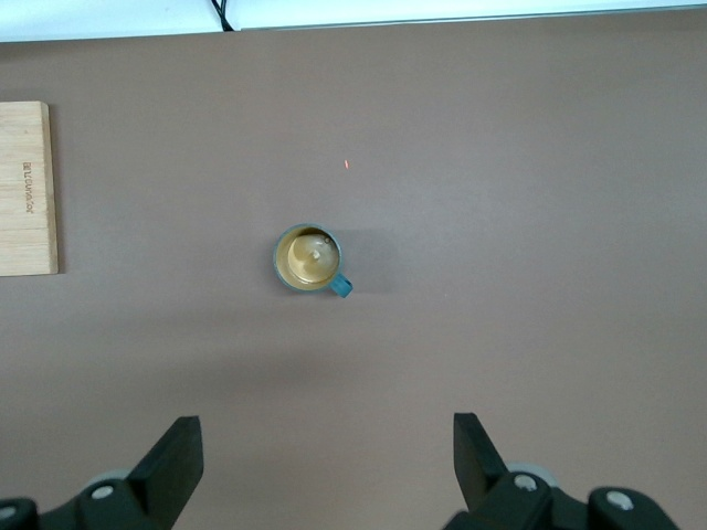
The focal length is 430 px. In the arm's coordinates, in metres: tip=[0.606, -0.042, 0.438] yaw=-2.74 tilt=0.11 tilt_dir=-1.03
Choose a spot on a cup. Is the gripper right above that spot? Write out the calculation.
Cup: at (306, 257)
Spot straight below the gripper: (350, 306)
Offset right in the image ≈ -0.061 m
Offset up in the image ≈ 0.069 m
Image right, in the arm's axes = (cos(yaw), sin(yaw)) = (cos(-2.74), sin(-2.74)) = (-0.920, -0.391)
Image up, in the arm's axes = (-sin(yaw), cos(yaw)) = (0.391, -0.920)
Move = offset right × image right + offset up × image up = -0.061 × (-0.920, -0.391) + 0.069 × (0.391, -0.920) = (0.083, -0.040) m
Target = tip + move = (0.606, -0.042) + (0.083, -0.040) = (0.689, -0.082) m
Distance to move = √(0.083² + (-0.040)²) = 0.092 m
Lined up (within 0.02 m)? 0.092 ≥ 0.02, so no
